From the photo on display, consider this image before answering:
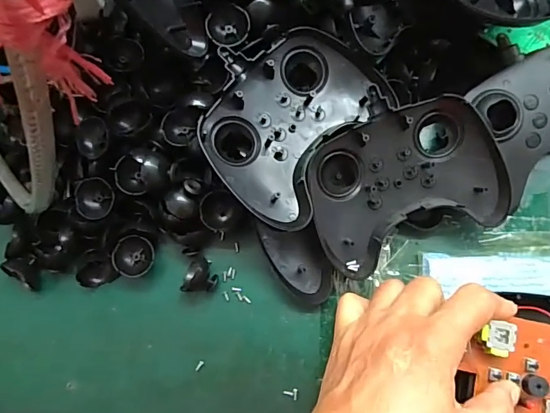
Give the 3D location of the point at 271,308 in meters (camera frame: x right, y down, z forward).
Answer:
(-0.003, 0.069, 0.299)

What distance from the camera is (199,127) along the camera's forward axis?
0.859 ft

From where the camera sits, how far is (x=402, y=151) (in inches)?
11.39

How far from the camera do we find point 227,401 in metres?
0.288

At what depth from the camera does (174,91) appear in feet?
0.974

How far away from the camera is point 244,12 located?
28.6 cm

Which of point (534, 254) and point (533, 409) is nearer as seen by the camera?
point (533, 409)

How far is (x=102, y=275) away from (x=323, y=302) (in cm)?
15.2

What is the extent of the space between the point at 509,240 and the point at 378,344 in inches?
5.40

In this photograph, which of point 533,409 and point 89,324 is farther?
point 89,324

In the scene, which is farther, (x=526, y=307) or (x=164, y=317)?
(x=164, y=317)

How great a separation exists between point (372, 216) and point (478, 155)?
3.08 inches

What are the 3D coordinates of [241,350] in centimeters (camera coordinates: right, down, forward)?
(-2.3, 9.7, 29.4)

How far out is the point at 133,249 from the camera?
298 millimetres

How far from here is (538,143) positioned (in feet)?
0.947

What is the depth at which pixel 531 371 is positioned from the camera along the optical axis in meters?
0.251

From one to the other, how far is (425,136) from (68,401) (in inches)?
12.17

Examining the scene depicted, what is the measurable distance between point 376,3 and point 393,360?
0.227 m

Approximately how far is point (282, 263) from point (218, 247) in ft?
0.157

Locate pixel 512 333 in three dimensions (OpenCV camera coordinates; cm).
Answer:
(13.4, 7.1, 24.8)

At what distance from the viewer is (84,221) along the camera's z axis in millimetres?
288
